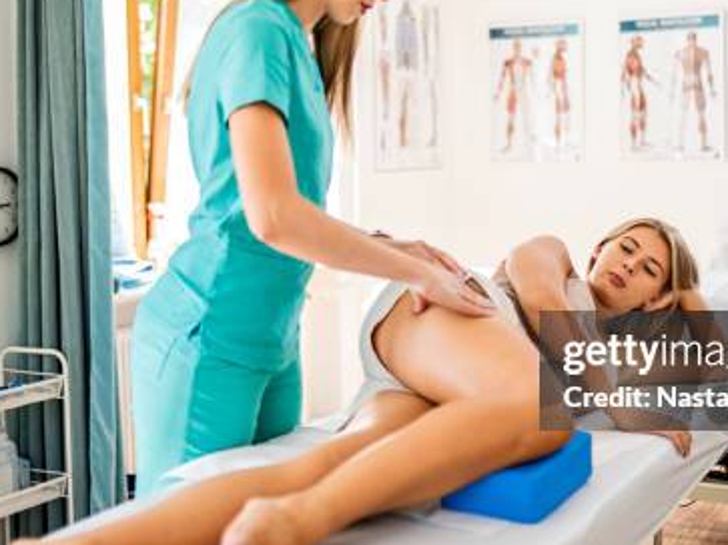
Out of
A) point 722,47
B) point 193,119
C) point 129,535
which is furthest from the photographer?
point 722,47

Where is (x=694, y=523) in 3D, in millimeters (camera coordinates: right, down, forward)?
(966, 735, 3289)

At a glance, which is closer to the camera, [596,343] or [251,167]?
[251,167]

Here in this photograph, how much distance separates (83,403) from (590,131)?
277cm

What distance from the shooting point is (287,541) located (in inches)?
48.4

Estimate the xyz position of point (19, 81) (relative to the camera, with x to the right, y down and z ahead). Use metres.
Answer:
(-0.84, -0.47, 2.81)

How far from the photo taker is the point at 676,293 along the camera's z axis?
229 centimetres

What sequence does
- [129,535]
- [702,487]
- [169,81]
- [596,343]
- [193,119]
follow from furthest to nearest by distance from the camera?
[169,81], [702,487], [596,343], [193,119], [129,535]

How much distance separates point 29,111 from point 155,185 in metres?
1.05

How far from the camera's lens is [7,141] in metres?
2.87

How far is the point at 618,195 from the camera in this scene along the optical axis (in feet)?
15.8

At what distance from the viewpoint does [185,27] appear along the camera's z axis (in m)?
3.92

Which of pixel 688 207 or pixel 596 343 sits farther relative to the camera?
pixel 688 207

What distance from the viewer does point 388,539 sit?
1.38m

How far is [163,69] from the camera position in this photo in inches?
150

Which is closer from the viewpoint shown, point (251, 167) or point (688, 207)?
point (251, 167)

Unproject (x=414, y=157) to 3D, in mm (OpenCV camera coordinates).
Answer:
(217, -498, 4876)

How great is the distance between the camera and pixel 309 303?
4322 mm

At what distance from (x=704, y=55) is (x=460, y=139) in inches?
45.9

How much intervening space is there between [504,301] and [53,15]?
1429 millimetres

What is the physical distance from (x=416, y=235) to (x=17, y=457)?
2501 mm

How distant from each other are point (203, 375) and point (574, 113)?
11.7 ft

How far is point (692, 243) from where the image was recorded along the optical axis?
467cm
